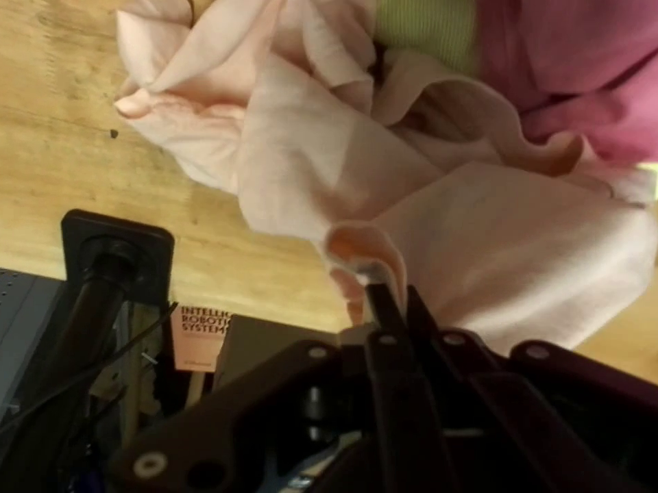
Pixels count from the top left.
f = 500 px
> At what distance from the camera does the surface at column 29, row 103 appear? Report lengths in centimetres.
28.4 centimetres.
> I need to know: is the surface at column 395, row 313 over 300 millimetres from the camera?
no
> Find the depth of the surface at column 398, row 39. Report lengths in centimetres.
It's about 22.9 centimetres away.
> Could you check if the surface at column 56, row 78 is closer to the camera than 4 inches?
no
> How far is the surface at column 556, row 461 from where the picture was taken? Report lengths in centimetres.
8.0 centimetres from the camera.
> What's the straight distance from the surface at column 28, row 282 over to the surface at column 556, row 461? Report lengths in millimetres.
I'd say 1159 millimetres.
